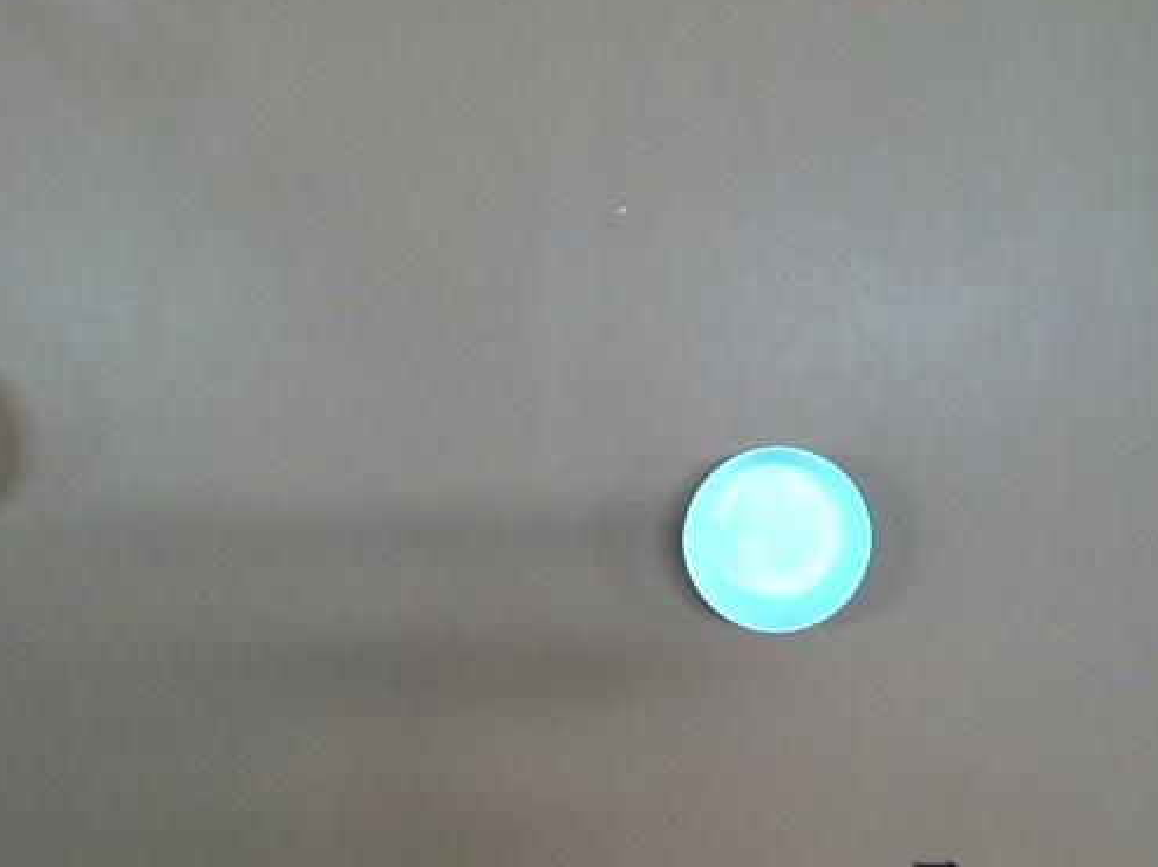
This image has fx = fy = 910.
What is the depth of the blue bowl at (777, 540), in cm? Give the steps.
True size ≈ 12.6 cm
Opposite edges: (683, 540), (873, 540)
Apparent size = 873 - 683 = 190 px
Depth = focal length * true size / apparent size = 910 * 12.6 / 190 = 60.3 cm
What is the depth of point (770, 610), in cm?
61.8
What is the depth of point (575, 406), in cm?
61.7
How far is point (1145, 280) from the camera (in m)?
0.59
